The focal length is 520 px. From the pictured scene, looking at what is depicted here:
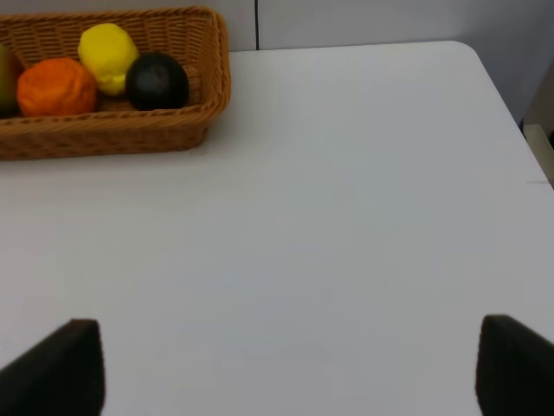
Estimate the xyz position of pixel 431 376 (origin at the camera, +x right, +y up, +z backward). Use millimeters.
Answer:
(110, -117, -373)

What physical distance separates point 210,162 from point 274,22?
8.49 inches

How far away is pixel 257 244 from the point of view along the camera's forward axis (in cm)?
45.3

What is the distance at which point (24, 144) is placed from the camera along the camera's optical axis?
49.1cm

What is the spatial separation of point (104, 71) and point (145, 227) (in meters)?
0.18

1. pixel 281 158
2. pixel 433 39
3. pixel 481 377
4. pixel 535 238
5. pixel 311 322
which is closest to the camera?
pixel 481 377

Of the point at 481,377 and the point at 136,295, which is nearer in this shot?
the point at 481,377

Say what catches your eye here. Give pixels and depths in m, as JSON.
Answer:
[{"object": "orange-tan basket", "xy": [174, 130], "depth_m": 0.497}]

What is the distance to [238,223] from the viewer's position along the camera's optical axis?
1.540ft

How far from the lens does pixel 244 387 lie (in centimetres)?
36.8

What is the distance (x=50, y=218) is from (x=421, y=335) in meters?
0.33

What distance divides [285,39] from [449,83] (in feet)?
0.67

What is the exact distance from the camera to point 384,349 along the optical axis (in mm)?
387

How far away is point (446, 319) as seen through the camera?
40.3 centimetres

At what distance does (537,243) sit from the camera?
1.486 ft

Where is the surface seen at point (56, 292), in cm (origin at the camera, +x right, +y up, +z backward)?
(-17.6, -6.5, -42.2)

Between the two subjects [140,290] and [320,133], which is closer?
[140,290]

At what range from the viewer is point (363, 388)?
0.37m
